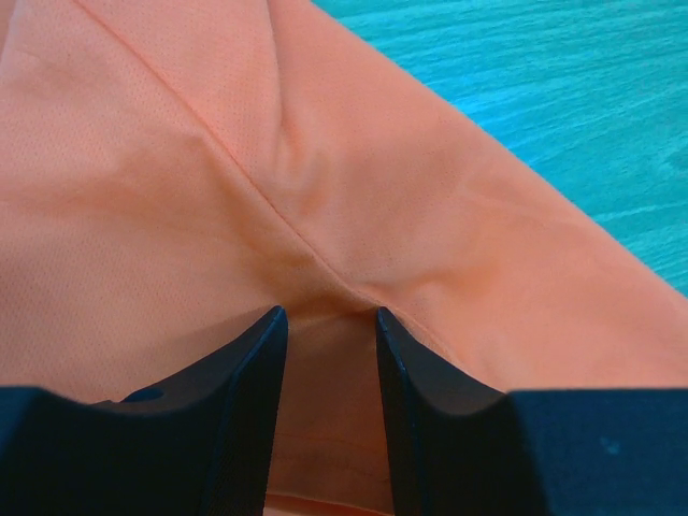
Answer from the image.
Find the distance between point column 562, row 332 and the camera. 17.8 centimeters.
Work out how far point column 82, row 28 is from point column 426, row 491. 16.1 centimeters.
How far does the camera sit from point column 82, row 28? 13.2 centimeters.
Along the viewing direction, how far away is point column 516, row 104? 17.4 centimeters.
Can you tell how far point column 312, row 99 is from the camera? 15.3 centimeters.
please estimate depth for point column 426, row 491 6.7 centimeters.
